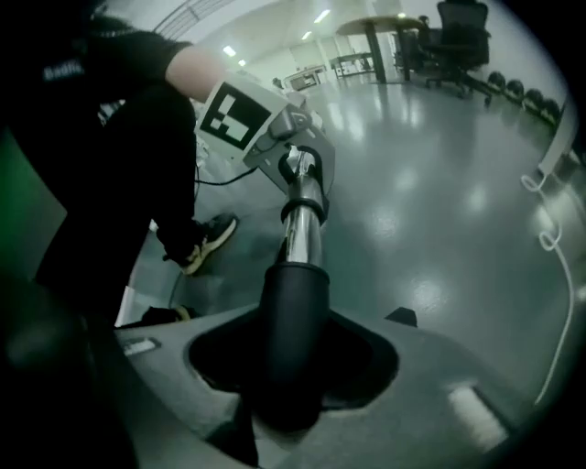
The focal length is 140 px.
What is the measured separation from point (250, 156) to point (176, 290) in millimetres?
698

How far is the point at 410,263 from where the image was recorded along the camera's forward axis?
0.727 ft

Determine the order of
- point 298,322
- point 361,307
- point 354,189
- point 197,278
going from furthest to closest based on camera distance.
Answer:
point 197,278, point 354,189, point 361,307, point 298,322

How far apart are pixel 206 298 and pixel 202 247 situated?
17.9 cm

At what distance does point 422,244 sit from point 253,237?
449mm

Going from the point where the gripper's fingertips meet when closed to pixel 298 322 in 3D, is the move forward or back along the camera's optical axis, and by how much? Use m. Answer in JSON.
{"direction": "back", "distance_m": 0.028}

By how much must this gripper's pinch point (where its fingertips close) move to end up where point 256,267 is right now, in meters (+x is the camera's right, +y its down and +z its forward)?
(-0.101, 0.036, 0.266)

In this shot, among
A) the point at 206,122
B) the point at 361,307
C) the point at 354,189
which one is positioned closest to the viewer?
the point at 206,122

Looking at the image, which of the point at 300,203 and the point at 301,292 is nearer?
the point at 301,292

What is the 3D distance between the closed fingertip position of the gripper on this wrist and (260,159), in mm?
182

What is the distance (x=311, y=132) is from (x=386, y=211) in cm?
25.1

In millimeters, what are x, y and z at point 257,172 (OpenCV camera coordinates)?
(-188, -312, 641)

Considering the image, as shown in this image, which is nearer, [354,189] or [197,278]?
[354,189]

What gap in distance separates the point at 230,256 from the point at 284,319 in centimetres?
42.0

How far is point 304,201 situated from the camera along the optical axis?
0.433 ft

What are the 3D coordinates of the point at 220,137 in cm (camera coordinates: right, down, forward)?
(-8.4, -10.9, 12.5)

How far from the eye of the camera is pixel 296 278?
0.092 meters

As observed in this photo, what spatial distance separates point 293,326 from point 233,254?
413 millimetres

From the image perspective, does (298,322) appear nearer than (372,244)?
Yes

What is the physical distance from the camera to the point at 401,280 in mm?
216

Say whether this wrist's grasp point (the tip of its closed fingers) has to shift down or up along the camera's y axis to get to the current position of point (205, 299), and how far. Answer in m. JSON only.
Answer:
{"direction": "down", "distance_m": 0.170}

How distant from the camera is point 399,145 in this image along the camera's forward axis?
1.217ft

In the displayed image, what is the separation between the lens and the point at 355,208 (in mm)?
329

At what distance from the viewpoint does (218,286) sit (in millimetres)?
402

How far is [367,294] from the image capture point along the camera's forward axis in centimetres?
23.3

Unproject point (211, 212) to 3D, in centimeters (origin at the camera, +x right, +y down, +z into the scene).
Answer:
(-44.0, -12.2, 65.9)

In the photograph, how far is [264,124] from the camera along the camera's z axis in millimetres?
122
